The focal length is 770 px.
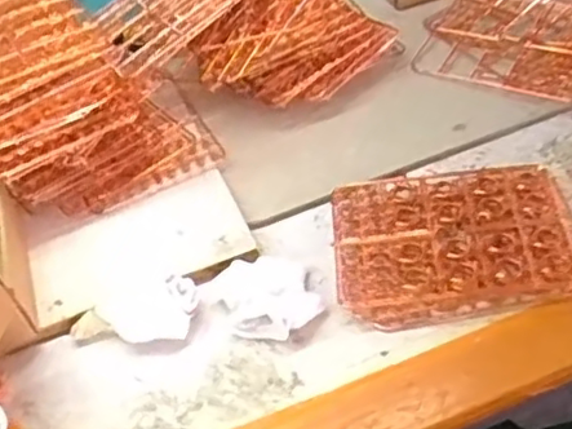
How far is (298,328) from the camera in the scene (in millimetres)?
721

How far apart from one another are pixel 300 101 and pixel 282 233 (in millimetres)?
183

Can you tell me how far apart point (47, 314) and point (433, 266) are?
378mm

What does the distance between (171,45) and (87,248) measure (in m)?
0.241

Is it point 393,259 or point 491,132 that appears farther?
point 491,132

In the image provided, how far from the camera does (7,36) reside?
0.809 meters

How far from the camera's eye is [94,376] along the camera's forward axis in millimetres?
731

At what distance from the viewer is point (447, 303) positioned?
710 millimetres

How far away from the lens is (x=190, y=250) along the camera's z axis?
82.3 cm

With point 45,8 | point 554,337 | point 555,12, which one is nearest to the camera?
point 554,337

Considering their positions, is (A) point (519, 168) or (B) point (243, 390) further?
(A) point (519, 168)

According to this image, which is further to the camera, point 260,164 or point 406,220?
point 260,164

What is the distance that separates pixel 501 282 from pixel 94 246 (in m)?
0.428

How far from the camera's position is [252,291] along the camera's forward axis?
0.742 m

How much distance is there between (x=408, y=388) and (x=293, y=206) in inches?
9.80

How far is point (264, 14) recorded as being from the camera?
0.901 metres

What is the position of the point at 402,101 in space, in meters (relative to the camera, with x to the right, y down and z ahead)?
(0.136, -0.132, 0.904)

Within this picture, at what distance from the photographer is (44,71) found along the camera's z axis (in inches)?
30.50

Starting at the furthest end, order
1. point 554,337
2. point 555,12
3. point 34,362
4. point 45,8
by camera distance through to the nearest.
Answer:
point 555,12 > point 45,8 > point 34,362 > point 554,337

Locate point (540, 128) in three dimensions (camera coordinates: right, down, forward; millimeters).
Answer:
(283, -96, 850)

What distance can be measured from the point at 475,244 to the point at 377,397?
0.180 metres

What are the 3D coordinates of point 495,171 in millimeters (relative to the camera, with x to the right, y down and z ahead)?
(220, -46, 805)

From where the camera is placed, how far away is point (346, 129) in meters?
0.891
